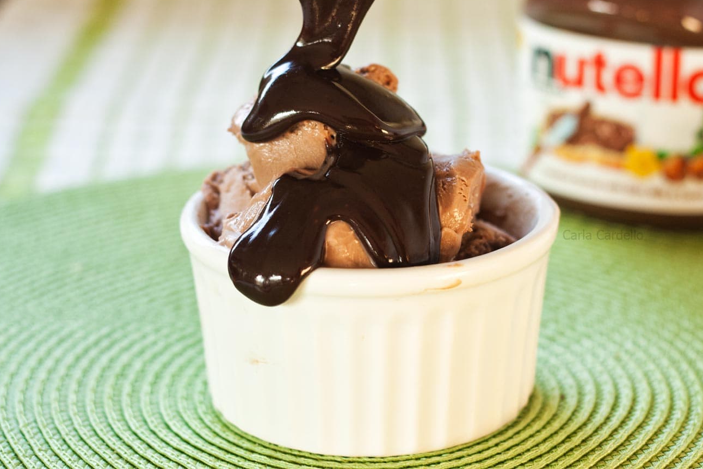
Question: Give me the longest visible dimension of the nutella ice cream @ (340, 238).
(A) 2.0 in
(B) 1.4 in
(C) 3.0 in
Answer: (C) 3.0 in

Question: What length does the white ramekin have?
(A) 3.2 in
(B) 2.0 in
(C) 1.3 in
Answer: (A) 3.2 in

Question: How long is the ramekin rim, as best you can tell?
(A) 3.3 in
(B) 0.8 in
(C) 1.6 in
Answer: (A) 3.3 in

